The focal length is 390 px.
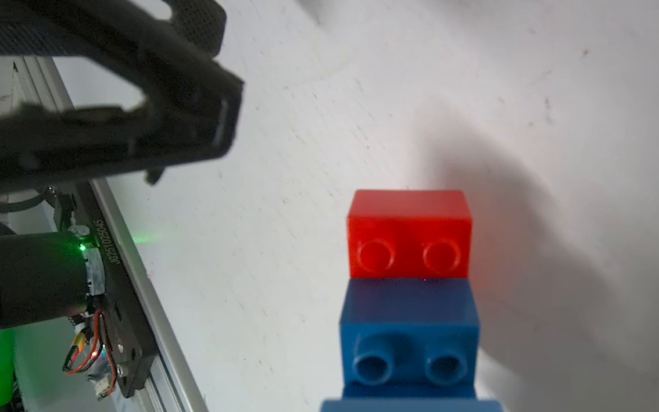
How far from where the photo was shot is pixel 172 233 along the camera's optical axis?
0.26 m

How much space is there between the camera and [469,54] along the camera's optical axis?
0.11 meters

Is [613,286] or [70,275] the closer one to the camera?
[613,286]

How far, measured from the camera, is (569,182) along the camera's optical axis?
90 millimetres

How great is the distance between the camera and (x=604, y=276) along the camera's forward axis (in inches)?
3.35

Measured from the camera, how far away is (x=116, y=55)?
2.89 inches

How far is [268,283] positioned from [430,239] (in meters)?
0.11

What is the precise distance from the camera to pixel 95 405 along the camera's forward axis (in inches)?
16.42

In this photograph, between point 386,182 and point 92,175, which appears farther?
point 386,182

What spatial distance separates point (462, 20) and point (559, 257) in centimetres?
6.7

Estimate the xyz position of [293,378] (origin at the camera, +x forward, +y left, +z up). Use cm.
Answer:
(17.8, 1.5, -7.3)

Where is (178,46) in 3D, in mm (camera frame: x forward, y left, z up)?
(76, 25, 25)

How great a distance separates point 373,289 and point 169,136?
1.94 inches

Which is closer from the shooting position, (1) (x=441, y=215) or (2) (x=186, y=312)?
(1) (x=441, y=215)

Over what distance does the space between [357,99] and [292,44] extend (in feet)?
0.13

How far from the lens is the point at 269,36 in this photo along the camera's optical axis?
0.17 m

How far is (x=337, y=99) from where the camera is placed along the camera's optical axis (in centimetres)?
14.7

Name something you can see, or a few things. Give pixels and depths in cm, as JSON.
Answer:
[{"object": "black base plate", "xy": [113, 265], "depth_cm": 32.9}]
